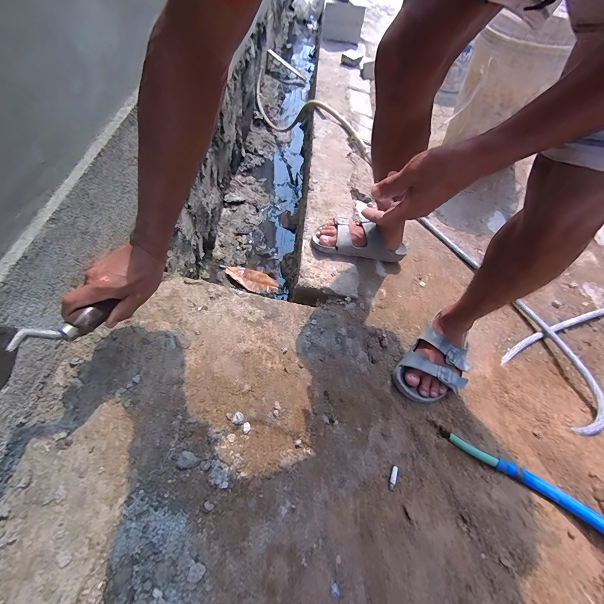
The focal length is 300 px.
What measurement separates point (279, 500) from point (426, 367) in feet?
1.188

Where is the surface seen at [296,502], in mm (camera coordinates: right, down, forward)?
(-7, 272, 413)

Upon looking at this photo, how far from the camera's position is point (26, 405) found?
0.387 metres

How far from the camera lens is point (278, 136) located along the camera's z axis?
5.210 feet

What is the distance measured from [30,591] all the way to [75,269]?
1.247 ft

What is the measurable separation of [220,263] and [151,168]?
79.3cm

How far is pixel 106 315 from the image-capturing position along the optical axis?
1.270 ft

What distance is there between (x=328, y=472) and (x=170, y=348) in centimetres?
30.8

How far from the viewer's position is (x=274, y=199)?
138.1cm

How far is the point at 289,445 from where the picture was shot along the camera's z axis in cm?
45.7

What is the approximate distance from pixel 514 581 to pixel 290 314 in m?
0.479

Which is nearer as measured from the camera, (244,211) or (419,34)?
(419,34)

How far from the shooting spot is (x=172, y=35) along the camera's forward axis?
0.953 ft

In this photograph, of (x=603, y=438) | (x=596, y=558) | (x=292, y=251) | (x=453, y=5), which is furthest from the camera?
(x=292, y=251)

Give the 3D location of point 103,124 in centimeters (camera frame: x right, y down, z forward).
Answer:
(-32.7, -29.2, 50.0)

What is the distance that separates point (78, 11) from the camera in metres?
0.422

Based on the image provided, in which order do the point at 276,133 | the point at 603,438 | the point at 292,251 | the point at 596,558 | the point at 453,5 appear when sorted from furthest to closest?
the point at 276,133 → the point at 292,251 → the point at 603,438 → the point at 596,558 → the point at 453,5

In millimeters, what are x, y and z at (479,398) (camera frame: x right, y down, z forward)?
(346, 187, 592)

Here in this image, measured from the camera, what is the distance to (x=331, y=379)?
0.541 meters

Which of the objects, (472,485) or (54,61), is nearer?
(54,61)

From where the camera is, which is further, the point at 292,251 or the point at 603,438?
the point at 292,251

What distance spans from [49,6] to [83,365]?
46.3 centimetres

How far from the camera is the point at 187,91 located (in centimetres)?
32.4
